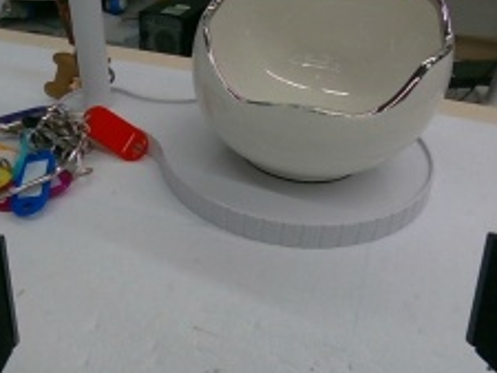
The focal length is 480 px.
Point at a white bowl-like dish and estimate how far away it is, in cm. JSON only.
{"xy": [325, 40], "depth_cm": 29.3}
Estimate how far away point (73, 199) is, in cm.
28.1
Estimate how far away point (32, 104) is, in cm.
37.7
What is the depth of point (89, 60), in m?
0.321
